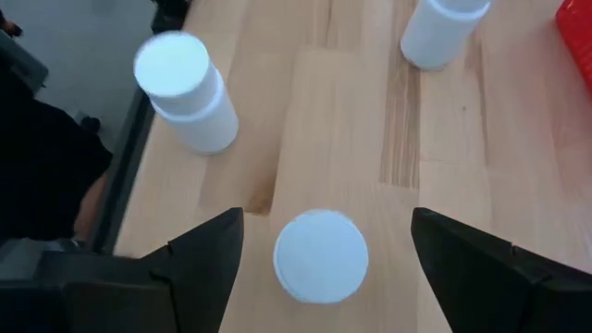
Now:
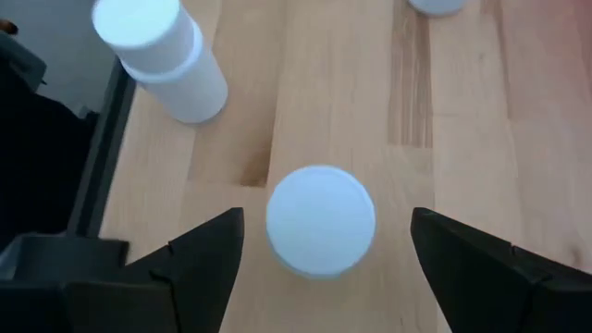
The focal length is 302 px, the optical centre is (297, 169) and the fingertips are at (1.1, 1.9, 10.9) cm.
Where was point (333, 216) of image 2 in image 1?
[334, 254]
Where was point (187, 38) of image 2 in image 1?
[212, 88]
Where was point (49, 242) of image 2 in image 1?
[67, 258]
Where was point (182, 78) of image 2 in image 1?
[203, 119]
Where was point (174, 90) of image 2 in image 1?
[195, 128]
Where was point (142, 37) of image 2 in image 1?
[176, 89]
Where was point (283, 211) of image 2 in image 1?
[290, 245]
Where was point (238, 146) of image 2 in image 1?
[245, 177]
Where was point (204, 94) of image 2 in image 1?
[219, 131]
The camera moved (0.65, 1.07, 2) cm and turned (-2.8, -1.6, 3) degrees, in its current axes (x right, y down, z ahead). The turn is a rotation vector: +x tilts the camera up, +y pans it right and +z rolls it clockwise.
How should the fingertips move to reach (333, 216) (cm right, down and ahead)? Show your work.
Match in image 1: (334, 254)
Lens distortion: small
Without the rotation = (334, 254) rotated by (2.8, 1.6, -3) degrees = (346, 236)
Parallax in y = 236 - 216 = 20 px
Pixels from centre = 236 - 169 = 67 px
Depth = (focal length * move down - pixels from centre * move ahead) / parallax = (302 * 1.07 - 67 * 2) / 20 = (323.14 - 134) / 20 = 189.14 / 20 = 9.5 cm
Right of the camera = (x - centre x) * depth / focal length = (333 - 297) * 9.5 / 302 = 1.1 cm
Down from the camera = (y - centre y) * depth / focal length = (216 - 169) * 9.5 / 302 = 1.5 cm
Offset = (right, down, depth) - fingertips = (1.1, 1.5, 9.5) - (1.1, 1.9, 10.9) = (0.0, -0.4, -1.4) cm
If I closed now, would that point be between the fingertips? yes
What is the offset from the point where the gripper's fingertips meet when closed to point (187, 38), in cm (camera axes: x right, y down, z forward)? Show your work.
Match in image 1: (212, 88)
Lens distortion: small
Without the rotation = (212, 88) rotated by (2.8, 1.6, -3) degrees = (215, 77)
Parallax in y = 77 - 38 = 39 px
Pixels from centre = 77 - 169 = -92 px
Depth = (focal length * move down - pixels from centre * move ahead) / parallax = (302 * 1.07 - (-92) * 2) / 39 = (323.14 - (-184)) / 39 = 507.14 / 39 = 13.0 cm
Right of the camera = (x - centre x) * depth / focal length = (187 - 297) * 13.0 / 302 = -4.7 cm
Down from the camera = (y - centre y) * depth / focal length = (38 - 169) * 13.0 / 302 = -5.6 cm
Offset = (right, down, depth) - fingertips = (-4.7, -5.6, 13.0) - (1.1, 1.9, 10.9) = (-5.8, -7.5, 2.1) cm
If I closed now, would that point be between the fingertips? no
